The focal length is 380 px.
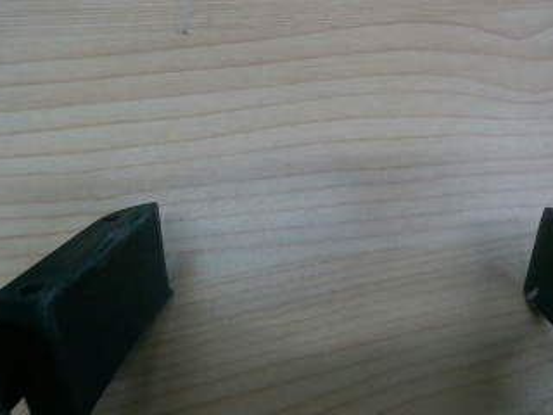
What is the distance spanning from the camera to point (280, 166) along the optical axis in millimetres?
112

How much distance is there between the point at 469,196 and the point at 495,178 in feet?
0.034

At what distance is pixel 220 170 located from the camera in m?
0.113

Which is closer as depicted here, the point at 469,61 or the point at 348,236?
the point at 348,236

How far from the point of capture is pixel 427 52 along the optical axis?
12.7 centimetres

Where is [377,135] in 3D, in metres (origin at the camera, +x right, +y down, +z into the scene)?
(0.032, -0.022, 0.114)

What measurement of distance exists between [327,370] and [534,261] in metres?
0.054

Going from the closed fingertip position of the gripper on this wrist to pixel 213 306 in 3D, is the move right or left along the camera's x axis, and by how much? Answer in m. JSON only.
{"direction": "left", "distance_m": 0.036}

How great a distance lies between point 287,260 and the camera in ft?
0.329

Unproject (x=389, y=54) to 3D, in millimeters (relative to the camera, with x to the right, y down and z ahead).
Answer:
(40, -54, 128)

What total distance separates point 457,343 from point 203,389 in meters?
0.062

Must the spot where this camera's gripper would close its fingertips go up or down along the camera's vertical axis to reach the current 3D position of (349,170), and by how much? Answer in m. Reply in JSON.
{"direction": "up", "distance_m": 0.018}

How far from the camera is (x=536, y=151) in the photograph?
10.8 cm

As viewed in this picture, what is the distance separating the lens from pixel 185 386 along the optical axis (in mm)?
90

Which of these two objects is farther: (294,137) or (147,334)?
(294,137)

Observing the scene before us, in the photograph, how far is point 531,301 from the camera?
0.091 m

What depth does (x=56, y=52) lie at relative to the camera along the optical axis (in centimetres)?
13.6

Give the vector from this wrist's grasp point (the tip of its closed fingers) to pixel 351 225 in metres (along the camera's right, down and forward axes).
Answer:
(0.000, -0.001, -0.008)

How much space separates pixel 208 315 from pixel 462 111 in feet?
0.324

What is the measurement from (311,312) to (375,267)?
0.021 metres

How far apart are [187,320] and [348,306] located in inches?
1.60

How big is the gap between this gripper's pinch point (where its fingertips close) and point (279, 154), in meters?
0.030

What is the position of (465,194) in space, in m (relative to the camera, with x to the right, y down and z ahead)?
(0.055, -0.004, 0.104)

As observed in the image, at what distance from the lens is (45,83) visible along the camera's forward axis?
13.1 centimetres
